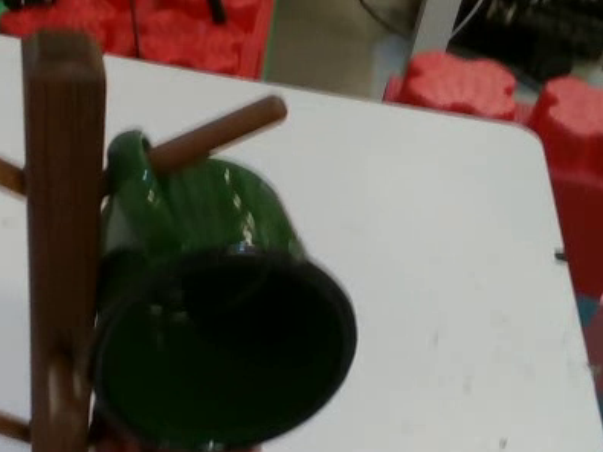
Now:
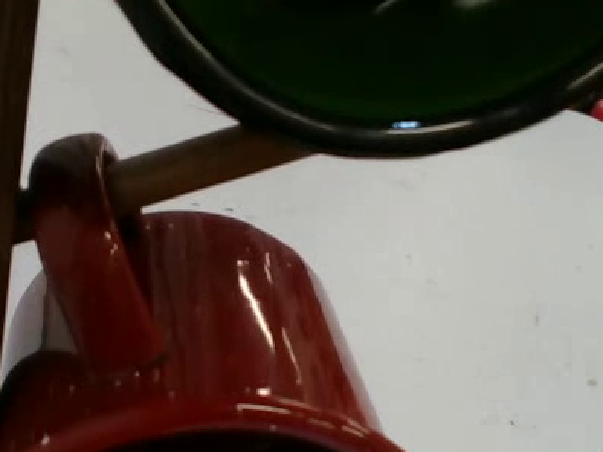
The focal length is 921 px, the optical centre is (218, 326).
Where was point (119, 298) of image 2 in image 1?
out of view
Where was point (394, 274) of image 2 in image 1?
hidden
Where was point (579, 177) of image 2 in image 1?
[498, 195]
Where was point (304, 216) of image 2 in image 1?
hidden
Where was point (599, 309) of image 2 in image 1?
[489, 323]
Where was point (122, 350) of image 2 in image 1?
out of view
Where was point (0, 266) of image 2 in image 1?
out of view
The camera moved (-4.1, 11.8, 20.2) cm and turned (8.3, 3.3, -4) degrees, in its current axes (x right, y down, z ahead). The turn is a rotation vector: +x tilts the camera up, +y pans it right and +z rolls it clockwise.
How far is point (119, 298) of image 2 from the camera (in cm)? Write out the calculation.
Same point in image 1: out of view, so can't triangulate
Estimated depth ≈ 16.2 cm
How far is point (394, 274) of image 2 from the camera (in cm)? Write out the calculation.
Same point in image 1: hidden, so can't triangulate
Estimated depth ≈ 46.8 cm
